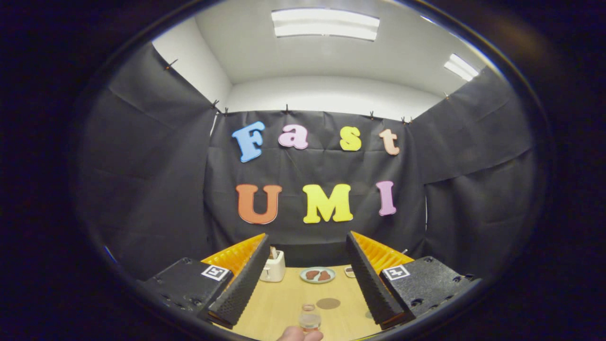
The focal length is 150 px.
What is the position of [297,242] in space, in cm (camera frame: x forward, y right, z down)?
(92.1, -6.9, 49.2)

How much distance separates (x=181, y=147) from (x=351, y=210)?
1273mm

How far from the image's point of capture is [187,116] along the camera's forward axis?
0.786 meters

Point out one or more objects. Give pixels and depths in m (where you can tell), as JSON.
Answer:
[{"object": "worktop", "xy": [279, 303]}, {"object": "small juice bottle", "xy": [309, 318]}, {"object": "round coaster", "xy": [328, 303]}, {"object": "plate", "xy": [317, 275], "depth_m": 0.698}]

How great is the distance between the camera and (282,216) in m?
0.973

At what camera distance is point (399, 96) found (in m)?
1.868

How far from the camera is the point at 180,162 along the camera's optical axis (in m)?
0.738

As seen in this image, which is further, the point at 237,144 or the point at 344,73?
the point at 344,73

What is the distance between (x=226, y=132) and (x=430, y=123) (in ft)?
6.202

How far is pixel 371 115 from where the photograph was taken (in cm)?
139.8

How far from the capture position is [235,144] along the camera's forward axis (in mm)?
1120

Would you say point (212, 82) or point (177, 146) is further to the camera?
point (212, 82)

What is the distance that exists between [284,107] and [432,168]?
5.000ft

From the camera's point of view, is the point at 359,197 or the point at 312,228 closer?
the point at 312,228

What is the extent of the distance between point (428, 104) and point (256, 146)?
294.2cm

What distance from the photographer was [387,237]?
100.5 centimetres

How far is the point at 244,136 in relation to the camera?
45.21 inches

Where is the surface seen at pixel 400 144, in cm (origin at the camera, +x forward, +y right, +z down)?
(129.5, 90.4, -36.2)
